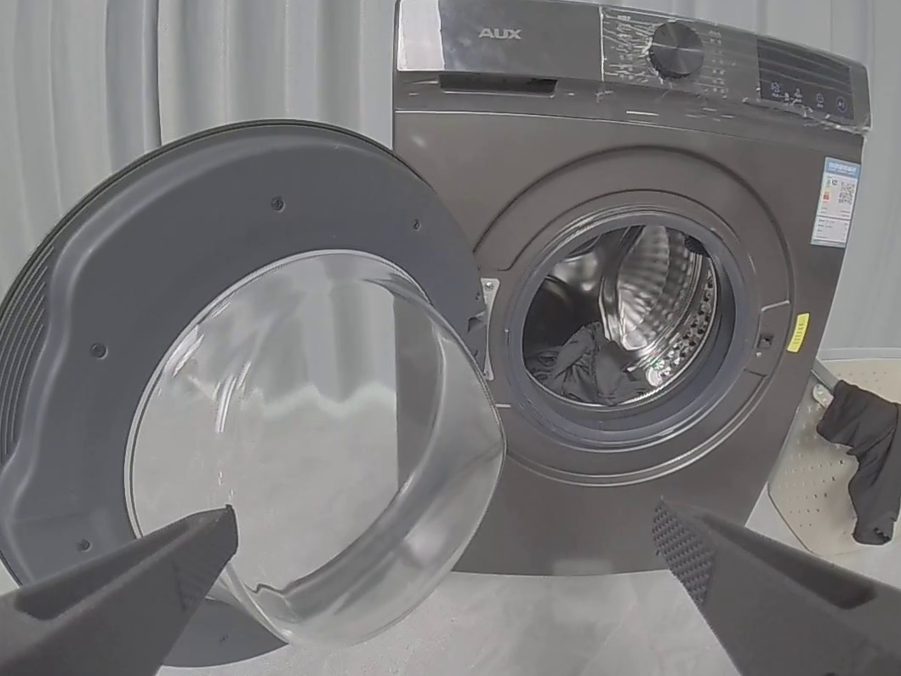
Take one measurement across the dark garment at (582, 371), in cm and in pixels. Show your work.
True span ≈ 11.6 cm
Opposite edges: (564, 343), (604, 405)
Span in the image = √((604 − 564)² + (405 − 343)²) = 74 px
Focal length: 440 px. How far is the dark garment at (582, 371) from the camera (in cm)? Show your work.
Depth = focal length × true span ÷ span in the image = 440 × 11.6 ÷ 74 = 69.0 cm
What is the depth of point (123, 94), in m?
0.898
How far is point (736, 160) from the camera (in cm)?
43.2
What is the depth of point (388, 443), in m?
0.396
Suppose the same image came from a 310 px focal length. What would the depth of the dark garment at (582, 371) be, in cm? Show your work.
Depth = focal length × true span ÷ span in the image = 310 × 11.6 ÷ 74 = 48.6 cm
